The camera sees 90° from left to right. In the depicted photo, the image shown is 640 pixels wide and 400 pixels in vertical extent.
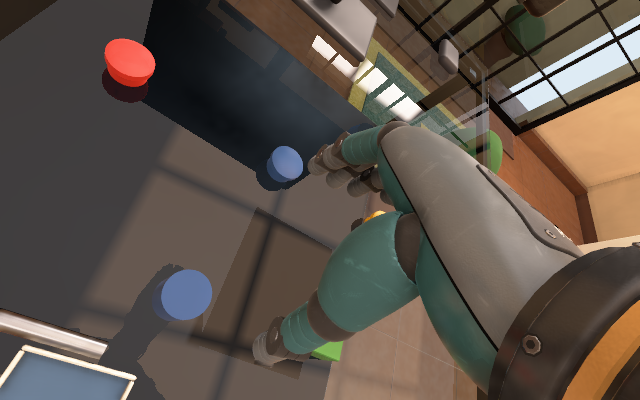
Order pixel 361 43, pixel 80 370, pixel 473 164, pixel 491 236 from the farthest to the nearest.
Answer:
pixel 361 43 → pixel 80 370 → pixel 473 164 → pixel 491 236

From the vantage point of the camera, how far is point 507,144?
3.00 meters

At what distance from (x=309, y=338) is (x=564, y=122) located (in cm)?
389.7

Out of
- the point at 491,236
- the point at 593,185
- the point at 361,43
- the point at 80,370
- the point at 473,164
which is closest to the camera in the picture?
the point at 491,236

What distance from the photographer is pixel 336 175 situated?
222mm

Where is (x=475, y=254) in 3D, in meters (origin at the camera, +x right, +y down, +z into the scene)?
(0.037, 0.013, 0.077)

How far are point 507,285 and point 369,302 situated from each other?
0.144 ft

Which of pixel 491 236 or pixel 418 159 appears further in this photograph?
pixel 418 159

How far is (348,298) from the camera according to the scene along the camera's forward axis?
106 millimetres

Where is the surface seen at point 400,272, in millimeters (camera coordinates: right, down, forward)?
(24, 22, 96)

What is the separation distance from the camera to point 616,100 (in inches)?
110.93

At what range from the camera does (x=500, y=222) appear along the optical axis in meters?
0.08

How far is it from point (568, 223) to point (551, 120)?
1088mm

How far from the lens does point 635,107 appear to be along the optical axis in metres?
2.83

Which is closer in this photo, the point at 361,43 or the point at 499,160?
the point at 361,43

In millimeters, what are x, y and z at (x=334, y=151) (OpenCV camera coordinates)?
(8, -28, 183)

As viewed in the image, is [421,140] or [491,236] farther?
[421,140]

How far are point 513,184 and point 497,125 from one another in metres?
0.59

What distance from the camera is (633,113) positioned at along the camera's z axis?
2872 mm

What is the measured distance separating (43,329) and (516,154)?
140.82 inches

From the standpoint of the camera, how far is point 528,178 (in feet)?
10.11

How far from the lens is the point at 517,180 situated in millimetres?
2908
